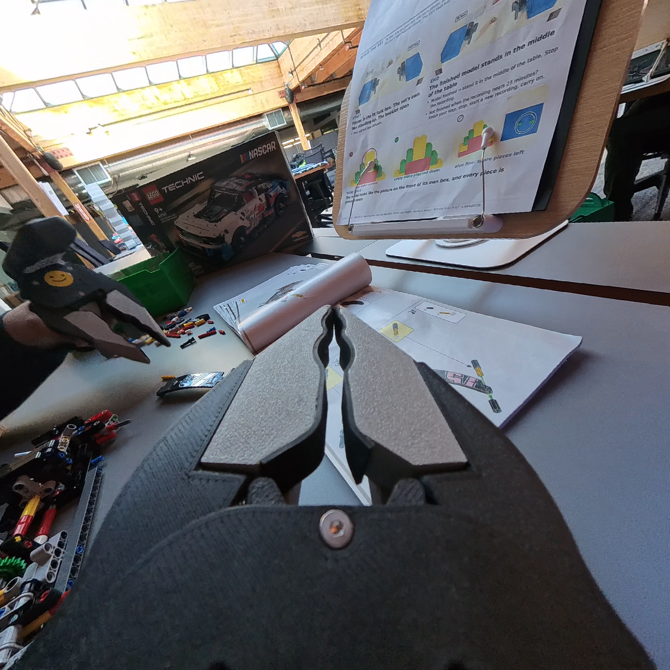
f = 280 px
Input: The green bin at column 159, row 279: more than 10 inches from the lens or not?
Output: yes
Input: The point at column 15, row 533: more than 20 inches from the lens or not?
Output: no
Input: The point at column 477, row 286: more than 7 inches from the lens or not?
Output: yes
